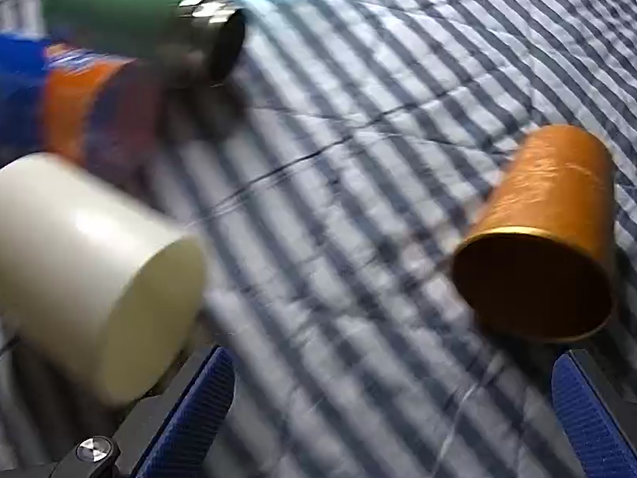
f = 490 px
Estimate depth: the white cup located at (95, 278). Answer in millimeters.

144 millimeters

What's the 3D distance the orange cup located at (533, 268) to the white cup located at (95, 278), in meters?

0.196 meters

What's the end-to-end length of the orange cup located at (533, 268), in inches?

4.0 inches

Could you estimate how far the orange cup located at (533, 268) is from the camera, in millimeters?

237 millimeters

